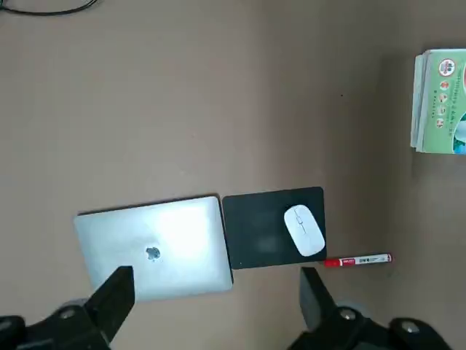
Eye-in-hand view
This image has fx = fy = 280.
The white rounded mouse at (300, 222) has a width of 2.2 in.
The Euclidean distance from the marker at (381, 258) to the silver-grey laptop at (172, 242) measures 17.4 in.
The actual length of the white rounded mouse at (300, 222) is close to 4.3 in.
The 3D distance between the book at (439, 87) and the white rounded mouse at (300, 222) comes to 13.8 in.
In the comparison between the marker at (381, 258) and the book at (439, 87), the closer to the camera is the book.
The white rounded mouse at (300, 222) is at a depth of 22.3 in.
